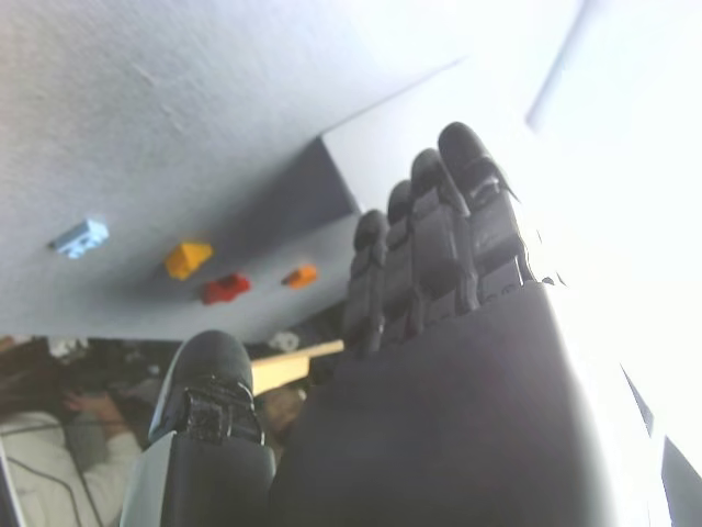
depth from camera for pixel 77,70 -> 162 mm
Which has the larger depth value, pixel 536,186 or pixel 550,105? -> pixel 550,105
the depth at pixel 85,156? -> 205 mm
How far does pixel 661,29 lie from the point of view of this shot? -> 278 mm
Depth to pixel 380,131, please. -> 281 mm
